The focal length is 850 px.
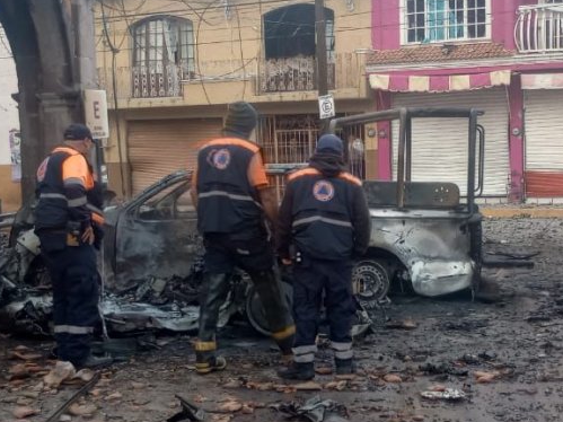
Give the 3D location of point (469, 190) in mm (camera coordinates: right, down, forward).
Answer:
(1930, -214, 8592)

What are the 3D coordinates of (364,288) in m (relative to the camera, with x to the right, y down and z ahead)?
(0.86, 0.80, 8.67)

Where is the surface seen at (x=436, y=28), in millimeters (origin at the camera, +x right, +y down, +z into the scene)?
(4393, -5179, 23933)

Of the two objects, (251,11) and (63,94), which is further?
(251,11)

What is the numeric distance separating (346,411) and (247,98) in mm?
20581

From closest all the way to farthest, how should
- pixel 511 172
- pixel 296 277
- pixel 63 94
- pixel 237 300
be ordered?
pixel 296 277, pixel 237 300, pixel 63 94, pixel 511 172

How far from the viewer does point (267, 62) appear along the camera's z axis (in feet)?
83.4

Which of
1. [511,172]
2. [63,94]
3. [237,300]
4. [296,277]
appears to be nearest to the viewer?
[296,277]

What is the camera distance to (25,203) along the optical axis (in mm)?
9637

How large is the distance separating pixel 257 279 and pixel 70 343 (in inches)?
58.8

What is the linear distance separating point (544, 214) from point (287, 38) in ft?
32.9

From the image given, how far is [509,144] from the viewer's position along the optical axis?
23354 mm

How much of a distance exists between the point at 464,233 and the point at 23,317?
14.0ft

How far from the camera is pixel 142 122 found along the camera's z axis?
90.9ft

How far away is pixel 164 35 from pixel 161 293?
2027cm

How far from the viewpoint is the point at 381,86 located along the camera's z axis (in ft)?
77.0

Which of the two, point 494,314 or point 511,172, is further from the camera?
point 511,172

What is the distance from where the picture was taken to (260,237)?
6431 mm

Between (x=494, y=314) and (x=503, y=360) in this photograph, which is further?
(x=494, y=314)

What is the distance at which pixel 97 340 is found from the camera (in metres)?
7.24

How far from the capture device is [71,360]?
649 cm

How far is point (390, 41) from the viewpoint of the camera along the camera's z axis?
24.2 m

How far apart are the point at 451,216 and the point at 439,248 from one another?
0.35 metres
